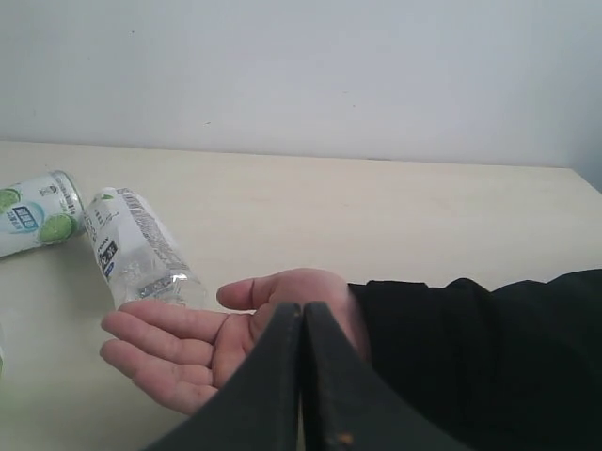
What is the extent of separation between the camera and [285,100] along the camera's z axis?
653mm

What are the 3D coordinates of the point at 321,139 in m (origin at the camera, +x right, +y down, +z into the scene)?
(0.032, -0.102, 0.688)

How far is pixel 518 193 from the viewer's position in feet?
2.074

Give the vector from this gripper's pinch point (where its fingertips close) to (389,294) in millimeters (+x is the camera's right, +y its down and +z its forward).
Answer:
(50, 15, 133)

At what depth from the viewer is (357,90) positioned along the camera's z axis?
2.097 ft

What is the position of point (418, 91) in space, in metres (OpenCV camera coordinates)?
(0.162, -0.159, 0.636)

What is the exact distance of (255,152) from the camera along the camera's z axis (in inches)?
27.81

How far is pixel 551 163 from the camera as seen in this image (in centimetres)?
69.4

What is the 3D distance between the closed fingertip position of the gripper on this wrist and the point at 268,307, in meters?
0.151

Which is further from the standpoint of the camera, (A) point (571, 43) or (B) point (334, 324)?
(A) point (571, 43)

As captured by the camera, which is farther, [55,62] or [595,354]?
[55,62]

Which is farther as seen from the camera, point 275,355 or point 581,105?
point 581,105

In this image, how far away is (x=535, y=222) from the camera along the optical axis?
56.9 centimetres

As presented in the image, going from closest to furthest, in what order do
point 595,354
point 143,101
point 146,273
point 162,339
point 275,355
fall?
point 275,355 → point 595,354 → point 162,339 → point 146,273 → point 143,101

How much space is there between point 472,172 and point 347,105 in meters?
0.210

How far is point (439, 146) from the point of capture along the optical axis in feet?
2.247

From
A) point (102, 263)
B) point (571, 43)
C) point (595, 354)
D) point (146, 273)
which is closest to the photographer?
point (595, 354)

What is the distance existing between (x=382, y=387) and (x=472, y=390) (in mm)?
174

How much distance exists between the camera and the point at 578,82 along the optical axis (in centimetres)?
61.7

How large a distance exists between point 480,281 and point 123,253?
33.7 centimetres

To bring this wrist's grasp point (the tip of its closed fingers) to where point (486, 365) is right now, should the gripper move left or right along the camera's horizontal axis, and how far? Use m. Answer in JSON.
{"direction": "right", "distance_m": 0.092}

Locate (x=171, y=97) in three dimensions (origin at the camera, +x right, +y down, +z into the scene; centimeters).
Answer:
(-18.2, -15.7, 66.1)

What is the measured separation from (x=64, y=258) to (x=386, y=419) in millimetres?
466

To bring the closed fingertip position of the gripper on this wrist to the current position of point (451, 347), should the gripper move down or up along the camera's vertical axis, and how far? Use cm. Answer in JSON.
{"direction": "down", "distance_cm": 3.8}

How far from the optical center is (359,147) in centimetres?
69.2

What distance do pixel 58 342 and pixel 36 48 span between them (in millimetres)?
444

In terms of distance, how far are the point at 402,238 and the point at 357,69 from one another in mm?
242
